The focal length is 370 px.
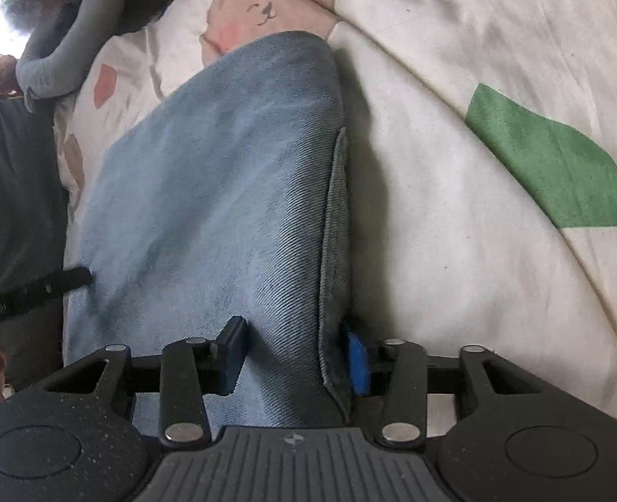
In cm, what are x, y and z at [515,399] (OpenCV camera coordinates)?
(4.2, 3.1, 6.2)

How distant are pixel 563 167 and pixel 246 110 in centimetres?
14.1

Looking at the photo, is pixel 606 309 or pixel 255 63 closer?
pixel 606 309

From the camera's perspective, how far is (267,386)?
128 mm

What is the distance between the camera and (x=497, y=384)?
0.253ft

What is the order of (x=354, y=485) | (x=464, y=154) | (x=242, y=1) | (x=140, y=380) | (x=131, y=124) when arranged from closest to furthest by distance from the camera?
(x=354, y=485)
(x=140, y=380)
(x=464, y=154)
(x=242, y=1)
(x=131, y=124)

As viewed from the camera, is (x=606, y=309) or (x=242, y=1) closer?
(x=606, y=309)

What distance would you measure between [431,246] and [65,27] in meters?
0.83

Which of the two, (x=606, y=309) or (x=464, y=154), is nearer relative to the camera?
(x=606, y=309)

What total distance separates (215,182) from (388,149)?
0.08 metres

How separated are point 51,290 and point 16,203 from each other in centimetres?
55.3

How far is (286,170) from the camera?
0.14m

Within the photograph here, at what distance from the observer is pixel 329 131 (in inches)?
5.85

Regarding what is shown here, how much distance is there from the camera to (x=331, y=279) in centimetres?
13.8

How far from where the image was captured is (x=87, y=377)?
0.238 ft

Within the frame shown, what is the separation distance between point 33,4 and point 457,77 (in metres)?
0.89

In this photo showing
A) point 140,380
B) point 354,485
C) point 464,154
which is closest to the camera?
point 354,485

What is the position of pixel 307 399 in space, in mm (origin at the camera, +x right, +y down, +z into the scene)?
(0, 52, 123)

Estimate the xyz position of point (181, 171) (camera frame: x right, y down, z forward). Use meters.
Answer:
(-0.069, -0.043, 0.189)

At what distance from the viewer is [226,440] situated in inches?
2.19

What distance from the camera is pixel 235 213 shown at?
6.26 inches

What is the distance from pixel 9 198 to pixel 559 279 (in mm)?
854

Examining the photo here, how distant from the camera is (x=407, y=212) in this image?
0.15m
